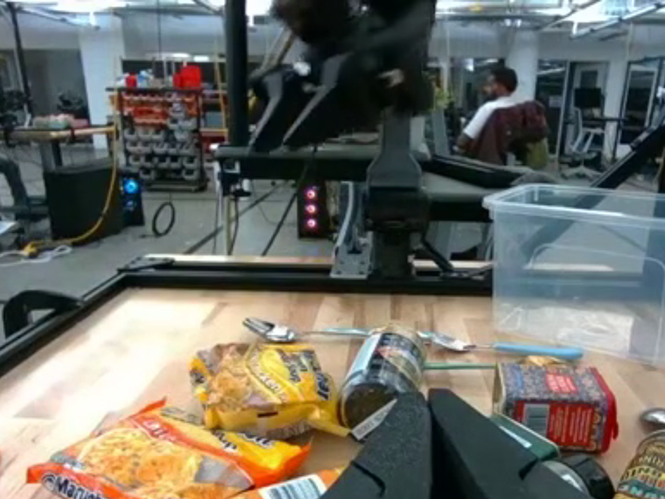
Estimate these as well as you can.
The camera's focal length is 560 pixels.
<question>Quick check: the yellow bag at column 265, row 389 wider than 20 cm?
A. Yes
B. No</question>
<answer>B.</answer>
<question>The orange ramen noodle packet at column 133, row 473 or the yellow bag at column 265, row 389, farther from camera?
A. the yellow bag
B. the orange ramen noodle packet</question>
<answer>A.</answer>
